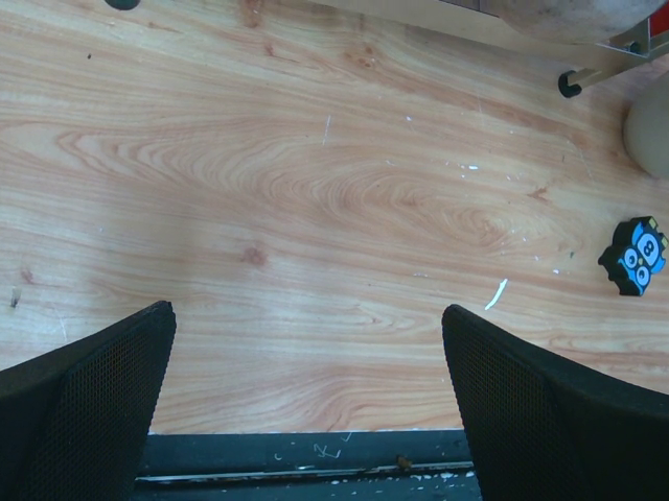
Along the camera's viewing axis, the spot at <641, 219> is 44.3 centimeters out.
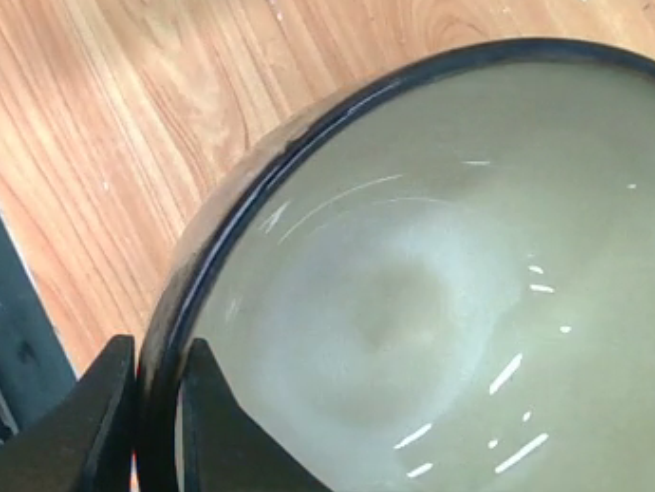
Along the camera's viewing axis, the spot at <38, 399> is 27.5 centimeters out.
